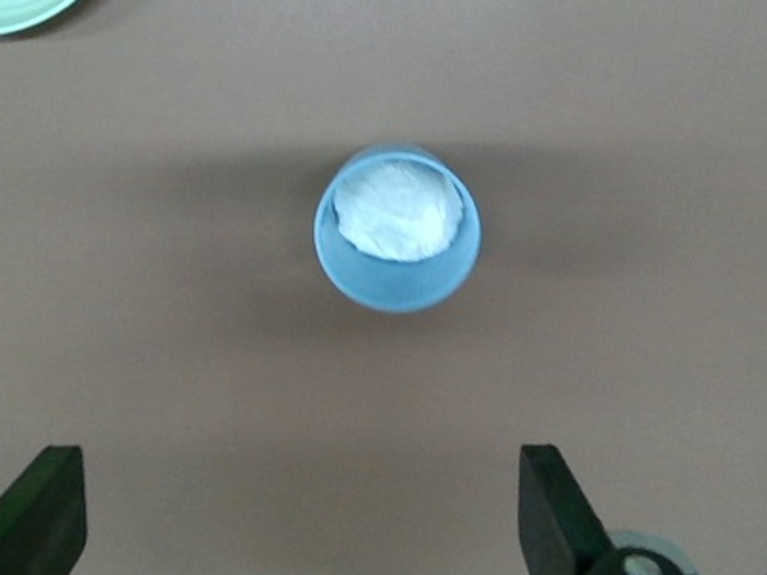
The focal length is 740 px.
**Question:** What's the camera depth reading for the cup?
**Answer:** about 0.39 m

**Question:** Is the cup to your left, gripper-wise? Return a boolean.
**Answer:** false

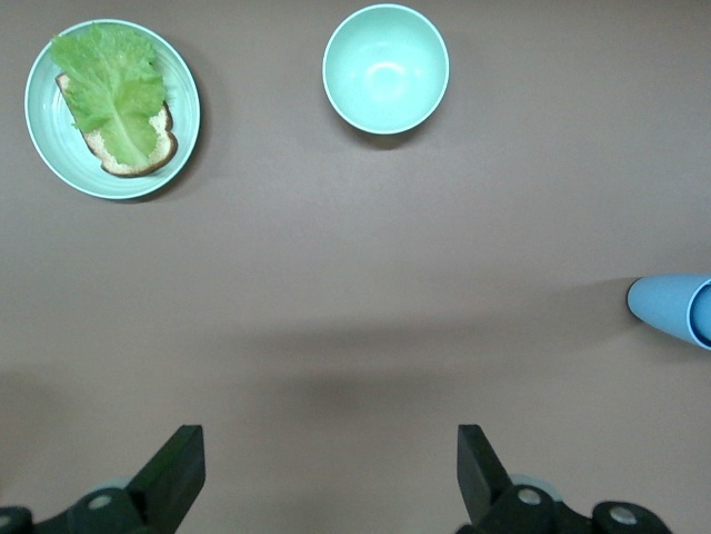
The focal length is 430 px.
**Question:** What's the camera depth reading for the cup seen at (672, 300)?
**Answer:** about 0.44 m

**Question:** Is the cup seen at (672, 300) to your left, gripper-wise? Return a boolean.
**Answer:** false

